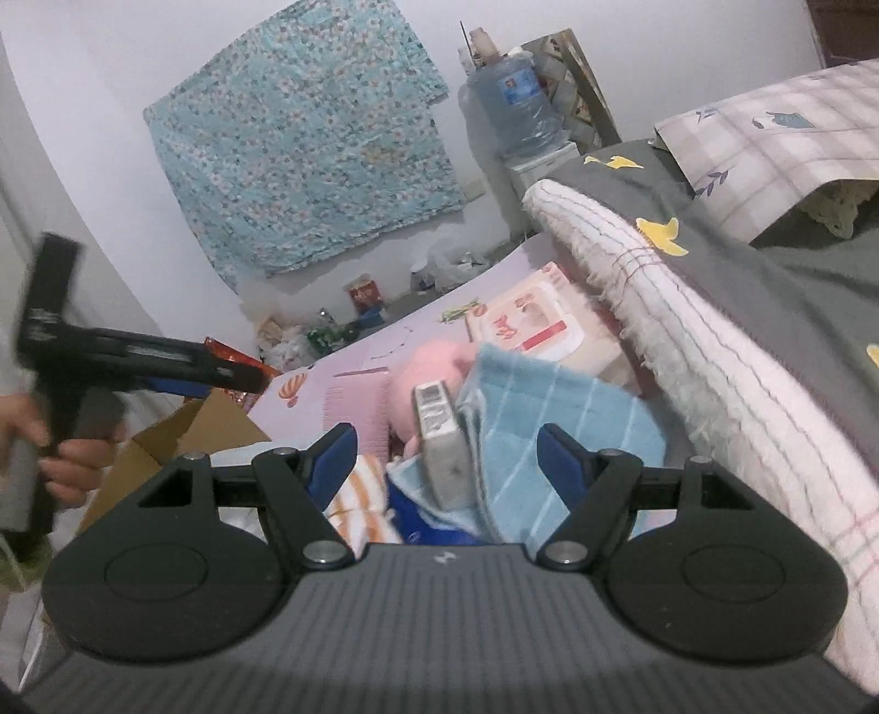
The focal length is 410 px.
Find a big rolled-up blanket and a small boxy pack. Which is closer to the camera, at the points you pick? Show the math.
Big rolled-up blanket: at (686, 341), depth ≈ 17.4 cm
Small boxy pack: at (442, 433), depth ≈ 21.5 cm
Compare the depths: 17.4 < 21.5
Answer: big rolled-up blanket
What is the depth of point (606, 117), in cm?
133.5
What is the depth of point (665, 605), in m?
0.04
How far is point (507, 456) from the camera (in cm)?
24.4
